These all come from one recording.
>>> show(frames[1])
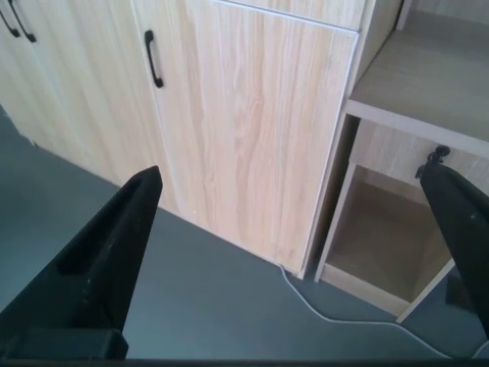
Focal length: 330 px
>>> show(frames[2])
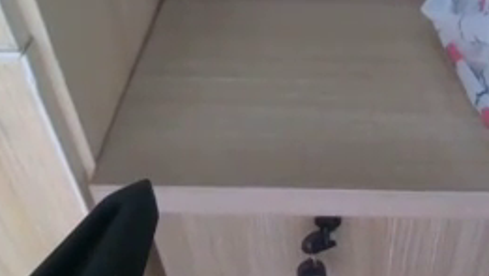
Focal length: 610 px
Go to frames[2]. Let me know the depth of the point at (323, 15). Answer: The point at (323, 15) sits about 626 mm away.
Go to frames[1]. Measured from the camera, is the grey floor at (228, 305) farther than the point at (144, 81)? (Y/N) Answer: Y
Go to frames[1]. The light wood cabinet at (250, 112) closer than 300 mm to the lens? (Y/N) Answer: N
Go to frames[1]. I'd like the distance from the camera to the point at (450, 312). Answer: Roughly 1022 mm from the viewpoint.
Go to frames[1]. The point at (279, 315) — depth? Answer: The camera is 1042 mm from the point at (279, 315).
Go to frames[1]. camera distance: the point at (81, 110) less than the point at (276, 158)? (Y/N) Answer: N
